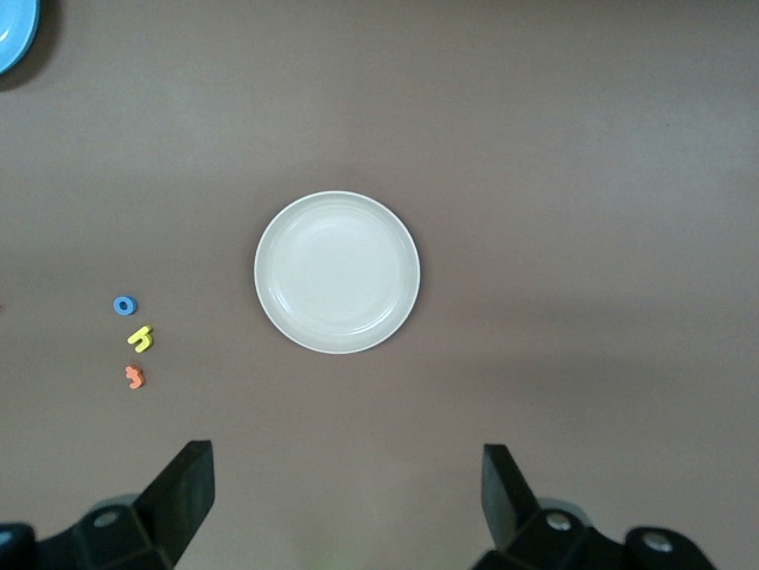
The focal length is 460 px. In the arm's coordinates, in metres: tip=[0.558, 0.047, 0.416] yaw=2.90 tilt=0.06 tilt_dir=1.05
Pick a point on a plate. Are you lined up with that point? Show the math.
Plate: pixel (336, 267)
Spot straight below the gripper: (375, 277)
Offset right in the picture ≈ -0.049 m
Offset up in the picture ≈ 0.012 m
Picture right, in the arm's axes = (cos(yaw), sin(yaw)) = (cos(2.90), sin(2.90)) = (-0.971, 0.239)
Picture up, in the arm's axes = (-sin(yaw), cos(yaw)) = (-0.239, -0.971)
Move = offset right * picture right + offset up * picture up = -0.049 * (-0.971, 0.239) + 0.012 * (-0.239, -0.971) = (0.045, -0.023) m
Target = tip + move = (0.558, 0.047) + (0.045, -0.023) = (0.603, 0.024) m
Distance to move = sqrt(0.045^2 + (-0.023)^2) = 0.051 m
Lined up (within 0.02 m)? 0.051 >= 0.02, so no
